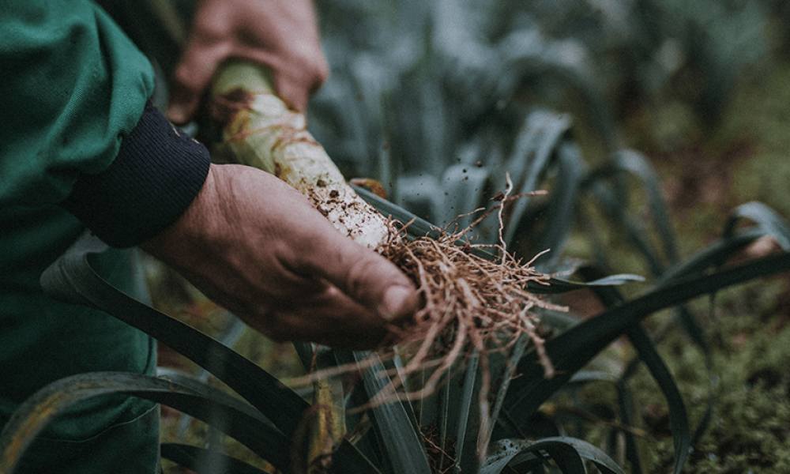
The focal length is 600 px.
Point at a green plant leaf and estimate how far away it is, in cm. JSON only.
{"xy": [171, 334], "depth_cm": 39.9}
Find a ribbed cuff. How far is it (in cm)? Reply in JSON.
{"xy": [141, 184], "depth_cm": 36.5}
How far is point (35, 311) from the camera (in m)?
0.438
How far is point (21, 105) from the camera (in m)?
0.359
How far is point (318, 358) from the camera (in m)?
0.446
